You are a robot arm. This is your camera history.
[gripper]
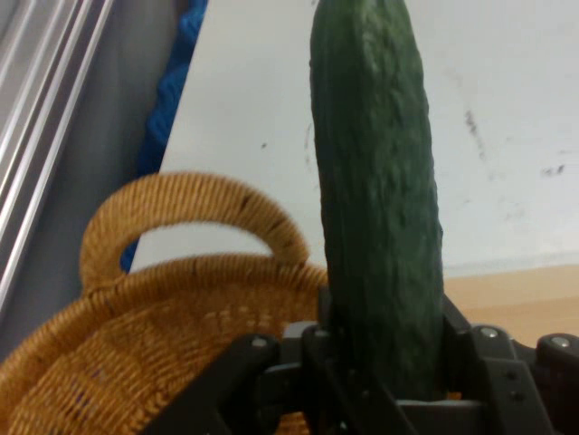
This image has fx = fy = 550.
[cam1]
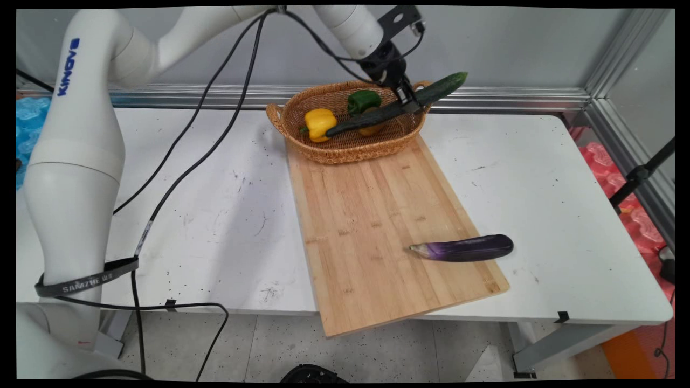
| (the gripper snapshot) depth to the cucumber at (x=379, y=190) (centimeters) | 13 |
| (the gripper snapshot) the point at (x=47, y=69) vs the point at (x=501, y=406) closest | point at (x=501, y=406) |
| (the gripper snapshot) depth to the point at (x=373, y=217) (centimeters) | 13 |
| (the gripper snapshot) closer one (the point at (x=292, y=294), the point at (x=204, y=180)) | point at (x=204, y=180) |
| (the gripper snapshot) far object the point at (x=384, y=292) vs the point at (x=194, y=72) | point at (x=194, y=72) |
